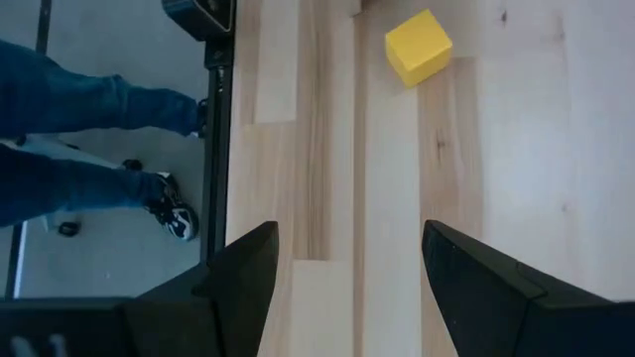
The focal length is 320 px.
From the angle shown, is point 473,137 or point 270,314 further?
point 270,314

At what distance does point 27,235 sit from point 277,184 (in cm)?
147.8

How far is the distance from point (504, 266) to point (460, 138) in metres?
0.151

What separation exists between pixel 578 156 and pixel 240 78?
9.30 inches

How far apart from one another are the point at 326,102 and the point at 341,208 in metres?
0.078

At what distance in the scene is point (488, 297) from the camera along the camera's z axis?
0.070 metres

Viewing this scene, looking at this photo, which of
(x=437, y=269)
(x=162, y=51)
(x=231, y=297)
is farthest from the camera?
(x=162, y=51)

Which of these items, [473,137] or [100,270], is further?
[100,270]

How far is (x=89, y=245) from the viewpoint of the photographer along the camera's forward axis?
1.133 meters

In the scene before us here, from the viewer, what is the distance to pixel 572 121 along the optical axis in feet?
0.630

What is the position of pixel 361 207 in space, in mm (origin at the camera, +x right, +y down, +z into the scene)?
(28, 19, 220)

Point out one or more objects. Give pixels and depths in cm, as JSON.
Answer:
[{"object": "yellow cube", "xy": [417, 46], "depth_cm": 19.2}]

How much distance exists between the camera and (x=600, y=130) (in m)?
0.188

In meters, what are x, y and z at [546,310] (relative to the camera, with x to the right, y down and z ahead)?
(0.039, 0.022, 0.055)

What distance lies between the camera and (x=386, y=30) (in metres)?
0.229

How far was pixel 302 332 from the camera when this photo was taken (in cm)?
22.2

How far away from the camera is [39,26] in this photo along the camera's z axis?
138.9cm

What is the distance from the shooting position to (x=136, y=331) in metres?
0.038
